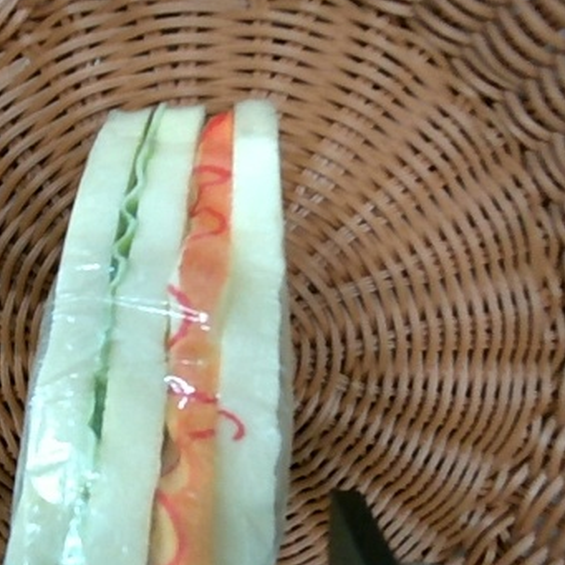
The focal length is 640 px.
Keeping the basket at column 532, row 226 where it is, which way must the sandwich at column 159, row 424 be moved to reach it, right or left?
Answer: Right
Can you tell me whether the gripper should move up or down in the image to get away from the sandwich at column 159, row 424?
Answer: Down
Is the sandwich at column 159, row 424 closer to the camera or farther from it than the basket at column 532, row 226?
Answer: Closer
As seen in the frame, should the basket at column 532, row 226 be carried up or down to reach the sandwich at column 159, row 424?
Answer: Down
